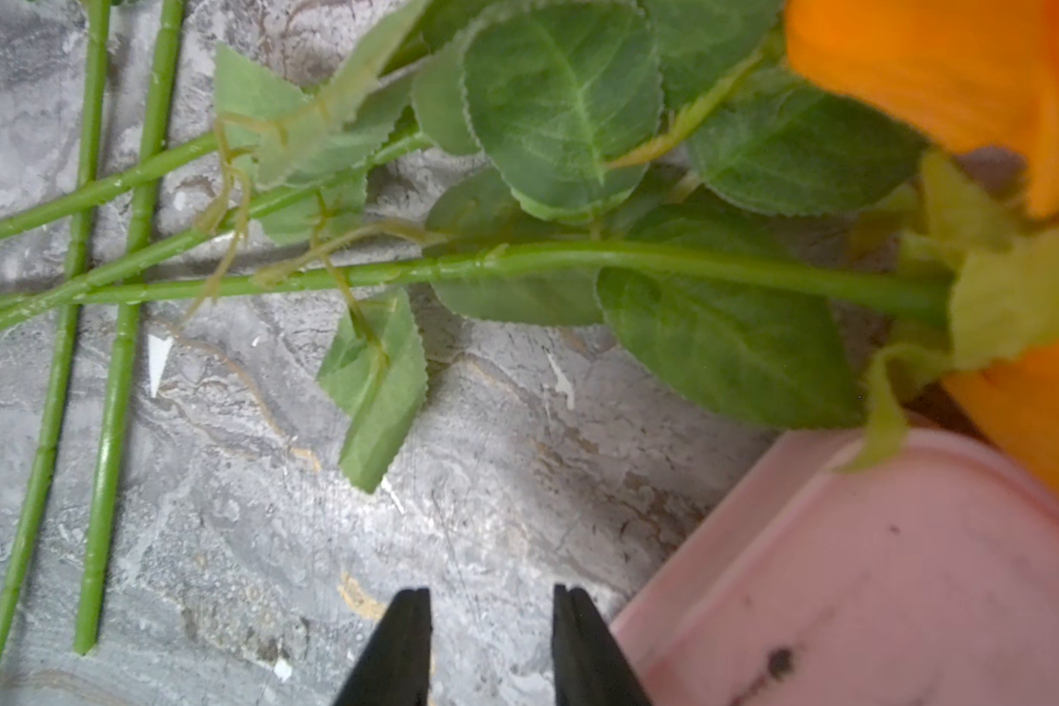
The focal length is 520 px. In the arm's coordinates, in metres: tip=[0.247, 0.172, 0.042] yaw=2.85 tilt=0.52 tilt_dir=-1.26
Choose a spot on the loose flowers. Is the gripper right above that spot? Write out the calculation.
Loose flowers: pixel (668, 258)
Where the gripper would land: (542, 532)
Offset right in the picture ~ 0.028 m
Offset up in the picture ~ 0.061 m
Picture right, in the arm's axes = (cos(yaw), sin(yaw)) = (cos(2.85), sin(2.85)) = (-0.958, 0.287)
Picture up, in the arm's axes = (-sin(yaw), cos(yaw)) = (-0.287, -0.958)
Move = offset right * picture right + offset up * picture up = 0.028 * (-0.958, 0.287) + 0.061 * (-0.287, -0.958) = (-0.044, -0.050) m
Goal = tip + move = (0.247, 0.172) + (-0.044, -0.050) = (0.203, 0.122) m
Distance to move = sqrt((-0.044)**2 + (-0.050)**2) = 0.067 m
Lined up (within 0.02 m)? 0.067 >= 0.02, so no
